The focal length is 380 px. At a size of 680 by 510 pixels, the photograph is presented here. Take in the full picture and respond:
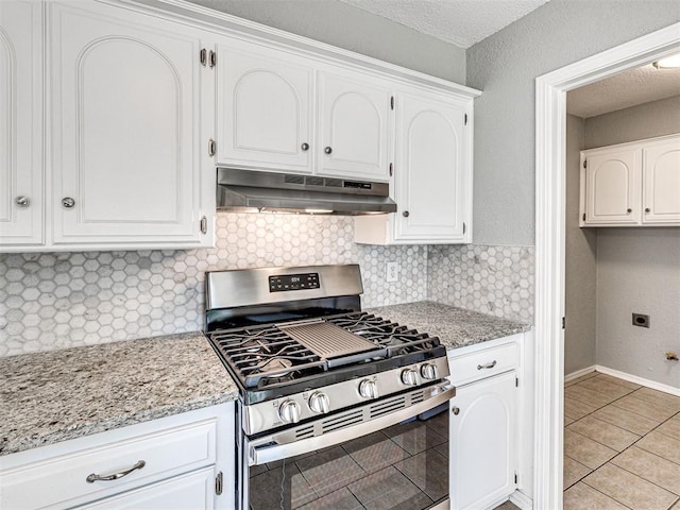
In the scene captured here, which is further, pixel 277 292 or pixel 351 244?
pixel 351 244

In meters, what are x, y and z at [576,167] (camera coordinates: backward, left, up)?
(-3.69, -2.31, 0.86)

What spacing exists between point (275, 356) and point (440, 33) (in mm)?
2018

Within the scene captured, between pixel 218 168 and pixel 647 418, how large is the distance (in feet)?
11.6

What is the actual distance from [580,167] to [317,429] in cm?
377

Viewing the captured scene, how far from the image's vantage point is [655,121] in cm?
328

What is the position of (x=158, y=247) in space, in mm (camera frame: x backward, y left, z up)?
(-1353, 650, 29)

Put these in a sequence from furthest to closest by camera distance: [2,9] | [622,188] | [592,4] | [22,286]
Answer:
[622,188] → [592,4] → [22,286] → [2,9]

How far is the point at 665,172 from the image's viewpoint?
122 inches

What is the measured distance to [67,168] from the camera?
3.92 ft

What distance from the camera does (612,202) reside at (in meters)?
3.42

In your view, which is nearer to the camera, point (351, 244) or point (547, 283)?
point (547, 283)

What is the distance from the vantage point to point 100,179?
1.24 meters

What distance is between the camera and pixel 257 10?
1713 mm

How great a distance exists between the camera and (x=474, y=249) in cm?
218

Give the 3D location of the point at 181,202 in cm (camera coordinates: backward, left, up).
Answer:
(-138, 58, 19)

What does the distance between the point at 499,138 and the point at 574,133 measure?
221cm

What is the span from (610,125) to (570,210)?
2.89ft

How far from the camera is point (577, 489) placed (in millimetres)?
2068

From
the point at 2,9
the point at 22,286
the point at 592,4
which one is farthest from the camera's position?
the point at 592,4

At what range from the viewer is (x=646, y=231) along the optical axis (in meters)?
3.42

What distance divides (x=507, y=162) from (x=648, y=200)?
208 centimetres

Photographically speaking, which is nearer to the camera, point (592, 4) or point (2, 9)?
point (2, 9)
